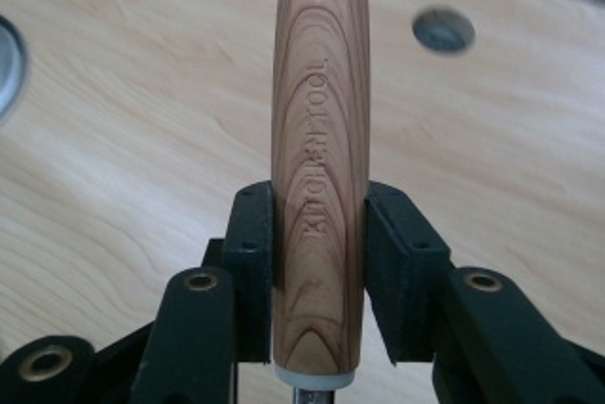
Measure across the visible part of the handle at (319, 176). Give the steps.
Actual size ≈ 2.1 cm
Opposite edges: (272, 176), (366, 176)
Size in pixels = 366 - 272 = 94 px
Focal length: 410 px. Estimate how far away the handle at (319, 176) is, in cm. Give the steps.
Distance from the camera = focal length · actual size / size in pixels = 410 · 2.1 / 94 = 9.2 cm
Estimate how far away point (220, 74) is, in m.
0.305
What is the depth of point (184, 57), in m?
0.311
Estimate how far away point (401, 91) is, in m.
0.301
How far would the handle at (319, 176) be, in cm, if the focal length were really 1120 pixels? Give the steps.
Distance from the camera = focal length · actual size / size in pixels = 1120 · 2.1 / 94 = 25.0 cm
